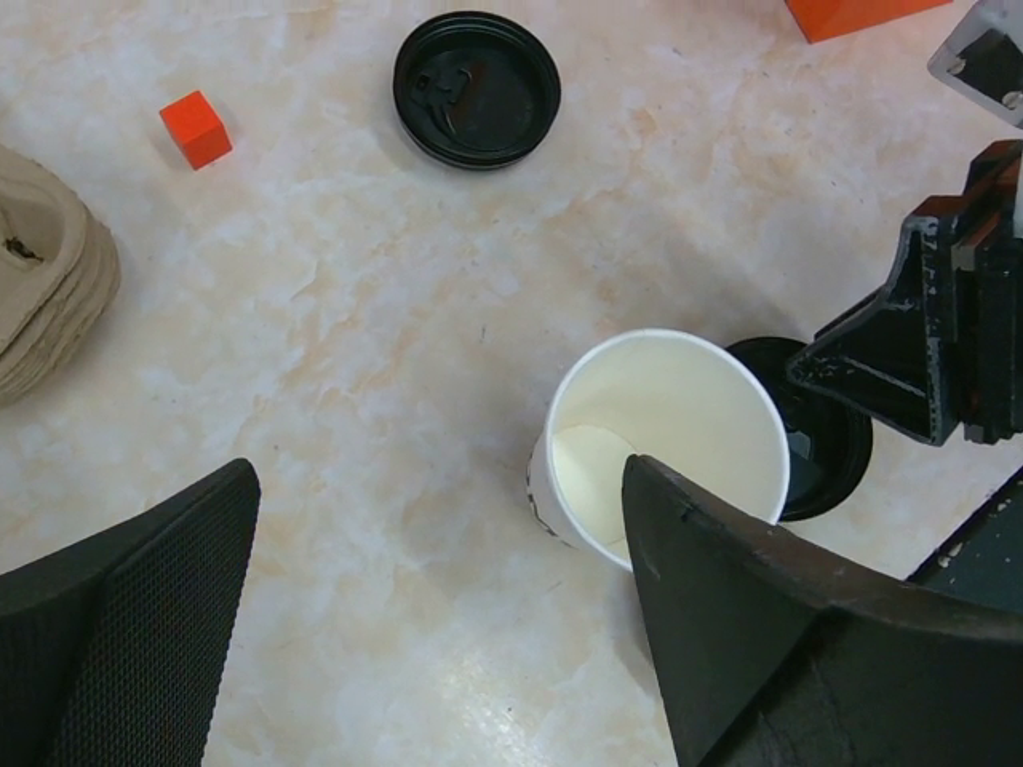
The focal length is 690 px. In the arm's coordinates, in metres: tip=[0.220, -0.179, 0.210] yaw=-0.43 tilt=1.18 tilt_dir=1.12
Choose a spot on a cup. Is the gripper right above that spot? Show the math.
Cup: at (665, 419)
Going straight down, the gripper lands at: (421, 546)
Gap right in the picture ≈ 0.106 m
Gap up in the picture ≈ 0.051 m
Picture right, in the arm's axes = (cos(yaw), sin(yaw)) = (cos(-0.43), sin(-0.43)) = (0.909, -0.417)
Picture up, in the arm's axes = (-sin(yaw), cos(yaw)) = (0.417, 0.909)
Move = gap right × picture right + gap up × picture up = 0.106 × (0.909, -0.417) + 0.051 × (0.417, 0.909) = (0.118, 0.002) m
Goal = tip + move = (0.220, -0.179) + (0.118, 0.002) = (0.338, -0.177) m
Length of the move = √(0.118² + 0.002²) = 0.118 m
Lined up (within 0.02 m)? 0.118 ≥ 0.02, so no
